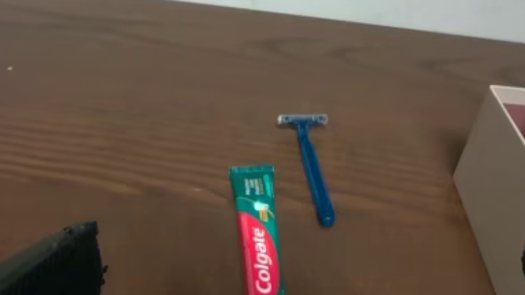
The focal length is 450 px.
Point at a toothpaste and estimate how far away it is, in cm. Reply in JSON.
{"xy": [251, 177], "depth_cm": 32.6}
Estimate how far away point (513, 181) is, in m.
0.27
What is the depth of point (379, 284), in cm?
27.7
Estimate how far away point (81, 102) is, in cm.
39.9
